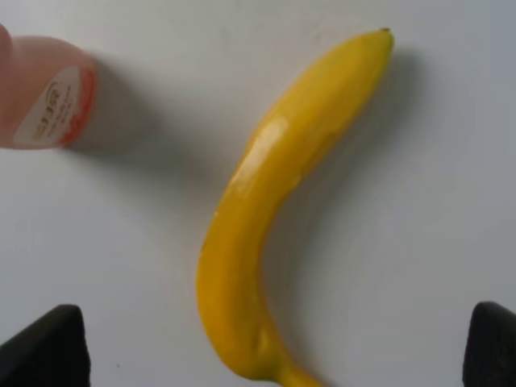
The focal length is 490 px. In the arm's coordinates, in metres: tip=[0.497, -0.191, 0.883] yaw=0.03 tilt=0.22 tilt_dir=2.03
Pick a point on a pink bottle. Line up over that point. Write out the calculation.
Pink bottle: at (41, 93)
Spot straight below the gripper: (280, 204)
Offset right in the image ≈ -0.102 m
Offset up in the image ≈ 0.053 m
Image right, in the arm's axes = (cos(yaw), sin(yaw)) = (cos(0.03), sin(0.03)) = (1.000, 0.030)
Image up, in the arm's axes = (-sin(yaw), cos(yaw)) = (-0.030, 1.000)
Move = offset right × image right + offset up × image up = -0.102 × (1.000, 0.030) + 0.053 × (-0.030, 1.000) = (-0.104, 0.050) m
Goal = tip + move = (0.497, -0.191) + (-0.104, 0.050) = (0.393, -0.141) m
Length of the move = √((-0.104)² + 0.050²) = 0.115 m
Already lined up (within 0.02 m)? 0.115 ≥ 0.02, so no
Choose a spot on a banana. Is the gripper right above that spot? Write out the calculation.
Banana: at (266, 225)
Spot straight below the gripper: (280, 204)
Offset right in the image ≈ -0.007 m
Offset up in the image ≈ -0.012 m
Image right, in the arm's axes = (cos(yaw), sin(yaw)) = (cos(0.03), sin(0.03)) = (1.000, 0.030)
Image up, in the arm's axes = (-sin(yaw), cos(yaw)) = (-0.030, 1.000)
Move = offset right × image right + offset up × image up = -0.007 × (1.000, 0.030) + (-0.012) × (-0.030, 1.000) = (-0.007, -0.012) m
Goal = tip + move = (0.497, -0.191) + (-0.007, -0.012) = (0.490, -0.203) m
Length of the move = √((-0.007)² + (-0.012)²) = 0.014 m
Lined up (within 0.02 m)? 0.014 < 0.02, so yes
